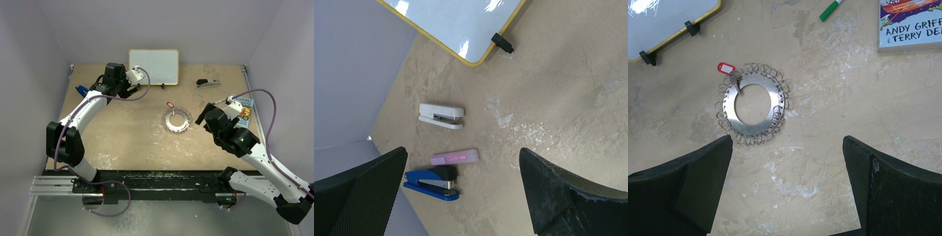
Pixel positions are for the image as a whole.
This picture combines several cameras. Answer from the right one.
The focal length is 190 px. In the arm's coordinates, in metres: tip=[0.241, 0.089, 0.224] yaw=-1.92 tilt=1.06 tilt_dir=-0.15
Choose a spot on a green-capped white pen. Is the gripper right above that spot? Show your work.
Green-capped white pen: pixel (831, 10)
Going straight down, the gripper lands at: (827, 144)
Gap right in the image ≈ 0.018 m
Gap up in the image ≈ 0.246 m
Image right, in the arm's axes = (cos(yaw), sin(yaw)) = (cos(-1.92), sin(-1.92)) = (-0.342, -0.940)
Image up, in the arm's axes = (-sin(yaw), cos(yaw)) = (0.940, -0.342)
Move = gap right * image right + gap up * image up = 0.018 * (-0.342, -0.940) + 0.246 * (0.940, -0.342) = (0.225, -0.101) m
Target = tip + move = (0.241, 0.089) + (0.225, -0.101) = (0.466, -0.012) m
Distance to move = sqrt(0.225^2 + (-0.101)^2) = 0.247 m
Lined up (within 0.02 m)? 0.247 >= 0.02, so no
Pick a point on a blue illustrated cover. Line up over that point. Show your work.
Blue illustrated cover: pixel (910, 22)
Going straight down, the gripper lands at: (827, 144)
Gap right in the image ≈ 0.140 m
Gap up in the image ≈ 0.188 m
Image right, in the arm's axes = (cos(yaw), sin(yaw)) = (cos(-1.92), sin(-1.92)) = (-0.342, -0.940)
Image up, in the arm's axes = (-sin(yaw), cos(yaw)) = (0.940, -0.342)
Move = gap right * image right + gap up * image up = 0.140 * (-0.342, -0.940) + 0.188 * (0.940, -0.342) = (0.129, -0.196) m
Target = tip + move = (0.241, 0.089) + (0.129, -0.196) = (0.370, -0.107) m
Distance to move = sqrt(0.129^2 + (-0.196)^2) = 0.235 m
Lined up already (within 0.02 m)? 0.235 >= 0.02, so no
